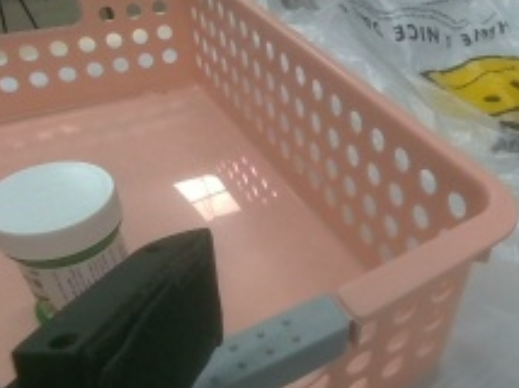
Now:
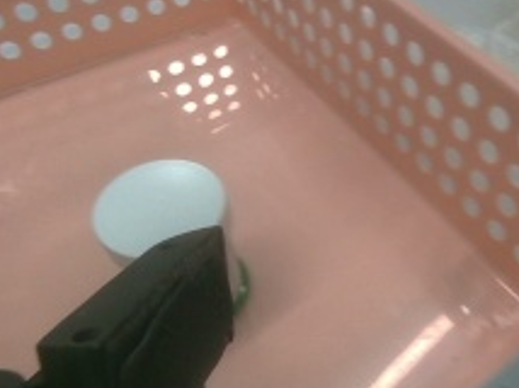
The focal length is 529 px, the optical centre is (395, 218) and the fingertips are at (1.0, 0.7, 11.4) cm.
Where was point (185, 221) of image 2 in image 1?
[64, 210]
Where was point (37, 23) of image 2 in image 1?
[7, 68]
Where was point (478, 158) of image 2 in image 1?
[363, 179]
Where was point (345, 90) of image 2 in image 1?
[272, 136]
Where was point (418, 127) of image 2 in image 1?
[324, 160]
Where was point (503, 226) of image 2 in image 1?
[371, 229]
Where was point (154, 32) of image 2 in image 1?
[117, 88]
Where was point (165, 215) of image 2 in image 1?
[47, 205]
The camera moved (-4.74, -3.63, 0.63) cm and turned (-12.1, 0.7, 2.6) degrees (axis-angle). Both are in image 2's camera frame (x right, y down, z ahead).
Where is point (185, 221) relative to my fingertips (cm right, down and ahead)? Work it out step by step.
Match in image 1: (64, 210)
Lens distortion: small
With the camera's turn undone = (64, 210) rotated by (12.1, -0.7, -2.6) degrees = (45, 112)
Disparity in x = 45 - 185 = -140 px
Pixels from centre = 45 - 395 = -350 px
Depth = (focal length · move right - pixels from centre · move ahead) / disparity = (529 · (-4.74) - (-350) · 0.63) / (-140) = (-2507.46 - (-220.5)) / (-140) = -2286.96 / (-140) = 16.3 cm
Right of the camera = (x - centre x) · depth / focal length = (185 - 395) · 16.3 / 529 = -6.5 cm
Down from the camera = (y - centre y) · depth / focal length = (221 - 218) · 16.3 / 529 = 0.1 cm
Offset = (right, down, depth) - fingertips = (-6.5, 0.1, 16.3) - (1.0, 0.7, 11.4) = (-7.5, -0.6, 4.9) cm
If I closed now, would that point be between the fingertips? no
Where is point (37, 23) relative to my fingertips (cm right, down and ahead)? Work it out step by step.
Match in image 1: (7, 68)
Lens distortion: small
With the camera's turn undone = (7, 68) rotated by (12.1, -0.7, -2.6) degrees = (-47, -44)
Disparity in x = -47 - 37 = -84 px
Pixels from centre = -47 - 395 = -442 px
Depth = (focal length · move right - pixels from centre · move ahead) / disparity = (529 · (-4.74) - (-442) · 0.63) / (-84) = (-2507.46 - (-278.46)) / (-84) = -2229 / (-84) = 26.5 cm
Right of the camera ≈ -18.2 cm
Down from the camera ≈ -9.9 cm
Offset = (right, down, depth) - fingertips = (-18.2, -9.9, 26.5) - (1.0, 0.7, 11.4) = (-19.2, -10.6, 15.1) cm
If I closed now, would that point be between the fingertips? no
